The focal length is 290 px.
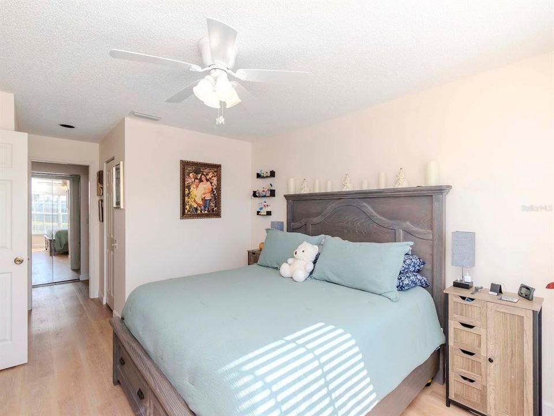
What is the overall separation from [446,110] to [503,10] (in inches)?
38.8

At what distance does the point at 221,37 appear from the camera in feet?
4.50

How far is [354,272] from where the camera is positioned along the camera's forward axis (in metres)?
2.29

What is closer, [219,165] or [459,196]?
[459,196]

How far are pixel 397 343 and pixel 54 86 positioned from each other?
10.9 feet

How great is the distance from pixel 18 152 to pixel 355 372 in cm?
323

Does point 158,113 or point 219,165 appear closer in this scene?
point 158,113

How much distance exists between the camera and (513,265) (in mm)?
2104

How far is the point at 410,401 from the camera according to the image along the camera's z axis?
1.94m

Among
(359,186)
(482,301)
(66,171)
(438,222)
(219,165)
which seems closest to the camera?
(482,301)

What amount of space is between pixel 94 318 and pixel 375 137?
13.4 feet

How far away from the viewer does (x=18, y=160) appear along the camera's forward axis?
8.46ft

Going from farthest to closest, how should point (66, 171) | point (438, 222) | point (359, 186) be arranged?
point (66, 171) → point (359, 186) → point (438, 222)

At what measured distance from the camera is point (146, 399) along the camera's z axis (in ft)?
5.53

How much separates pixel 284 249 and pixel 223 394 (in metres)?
1.86

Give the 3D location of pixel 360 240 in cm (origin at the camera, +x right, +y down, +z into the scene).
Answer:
(84, 32, 290)

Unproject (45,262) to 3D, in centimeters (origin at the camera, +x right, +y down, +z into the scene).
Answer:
(-438, 102, 544)

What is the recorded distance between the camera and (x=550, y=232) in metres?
1.95

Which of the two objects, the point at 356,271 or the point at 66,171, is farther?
the point at 66,171

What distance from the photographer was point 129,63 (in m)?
2.09

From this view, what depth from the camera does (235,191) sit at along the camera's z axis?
14.4 feet

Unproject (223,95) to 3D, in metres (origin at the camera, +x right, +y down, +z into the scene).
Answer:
(-0.30, -0.63, 1.60)

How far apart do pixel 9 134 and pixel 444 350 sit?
4123mm
